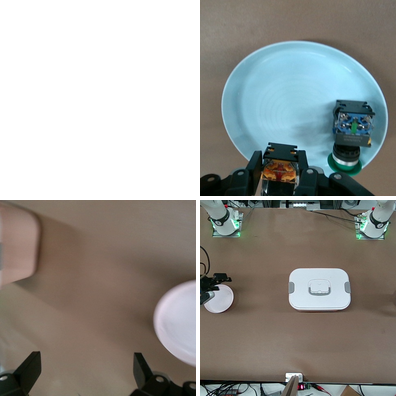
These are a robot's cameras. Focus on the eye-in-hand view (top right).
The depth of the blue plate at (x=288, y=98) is eighteen centimetres.
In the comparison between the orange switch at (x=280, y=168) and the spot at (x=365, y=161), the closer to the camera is the orange switch at (x=280, y=168).
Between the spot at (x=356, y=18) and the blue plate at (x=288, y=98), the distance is ten centimetres.
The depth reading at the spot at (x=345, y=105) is sixteen centimetres.
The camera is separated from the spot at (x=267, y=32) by sixteen centimetres.
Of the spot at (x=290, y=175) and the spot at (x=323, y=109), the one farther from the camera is the spot at (x=323, y=109).
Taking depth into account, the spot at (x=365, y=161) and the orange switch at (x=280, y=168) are ten centimetres apart.
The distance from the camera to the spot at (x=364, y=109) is sixteen centimetres.
